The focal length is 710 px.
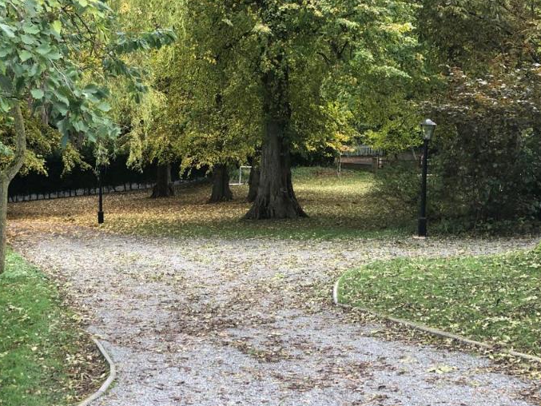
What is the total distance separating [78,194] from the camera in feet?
113

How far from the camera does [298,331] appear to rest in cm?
764

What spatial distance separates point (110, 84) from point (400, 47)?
290 inches

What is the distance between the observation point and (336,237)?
15.8 m

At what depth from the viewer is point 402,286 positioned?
9.39 metres

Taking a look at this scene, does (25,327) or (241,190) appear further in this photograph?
(241,190)

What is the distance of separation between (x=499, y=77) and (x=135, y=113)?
779cm

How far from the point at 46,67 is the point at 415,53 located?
566 inches

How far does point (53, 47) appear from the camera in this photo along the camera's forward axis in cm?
372

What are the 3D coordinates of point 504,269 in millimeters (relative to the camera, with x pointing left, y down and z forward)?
(-3008, 866, 9636)

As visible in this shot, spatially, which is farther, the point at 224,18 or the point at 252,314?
the point at 224,18

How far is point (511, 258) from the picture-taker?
10.3m

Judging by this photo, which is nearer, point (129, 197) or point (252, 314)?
point (252, 314)

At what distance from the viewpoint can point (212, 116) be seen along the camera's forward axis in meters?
18.3

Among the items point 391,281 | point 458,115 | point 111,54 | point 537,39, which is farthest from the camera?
point 537,39

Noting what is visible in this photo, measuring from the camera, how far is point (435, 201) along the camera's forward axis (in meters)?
16.0

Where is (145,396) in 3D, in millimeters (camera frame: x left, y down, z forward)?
(966, 1497, 5438)

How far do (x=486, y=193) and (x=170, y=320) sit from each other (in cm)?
890

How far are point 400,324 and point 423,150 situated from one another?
7.56 m

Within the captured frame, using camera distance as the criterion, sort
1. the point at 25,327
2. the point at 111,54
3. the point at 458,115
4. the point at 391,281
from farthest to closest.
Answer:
1. the point at 458,115
2. the point at 391,281
3. the point at 25,327
4. the point at 111,54

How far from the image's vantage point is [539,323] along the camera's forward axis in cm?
716

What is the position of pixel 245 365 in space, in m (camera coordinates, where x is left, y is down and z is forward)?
(0.23, 1.45, 6.35)

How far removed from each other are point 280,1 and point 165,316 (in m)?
9.09
